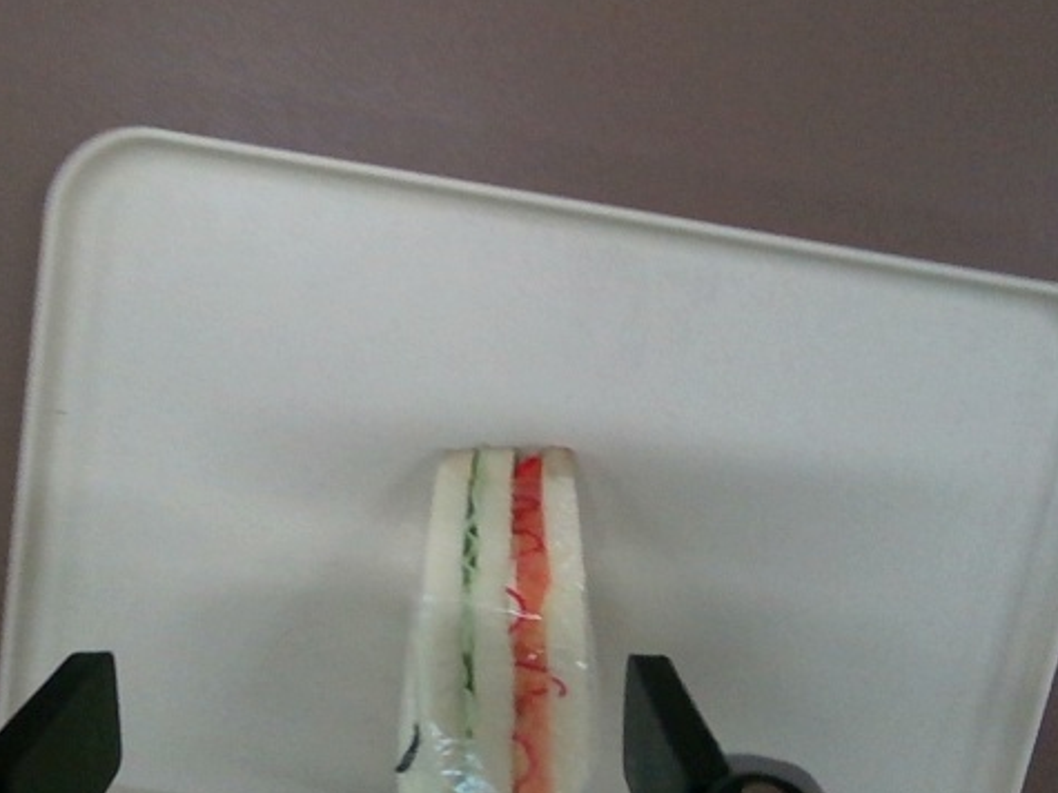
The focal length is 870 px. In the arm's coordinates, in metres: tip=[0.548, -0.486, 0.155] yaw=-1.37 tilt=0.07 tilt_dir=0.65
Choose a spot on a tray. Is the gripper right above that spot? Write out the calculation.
Tray: pixel (845, 451)
Where the gripper would land: (419, 491)
Error right in the picture: about 0.152 m
Error up in the picture: about 0.013 m
Picture right, in the arm's axes = (cos(yaw), sin(yaw)) = (cos(-1.37), sin(-1.37)) = (0.199, -0.980)
Picture up, in the arm's axes = (-sin(yaw), cos(yaw)) = (0.980, 0.199)
Move = error right * picture right + error up * picture up = 0.152 * (0.199, -0.980) + 0.013 * (0.980, 0.199) = (0.043, -0.146) m
Goal = tip + move = (0.548, -0.486) + (0.043, -0.146) = (0.591, -0.632) m
Length of the move = sqrt(0.043^2 + (-0.146)^2) = 0.152 m
Lined up (within 0.02 m)? 0.152 >= 0.02, so no
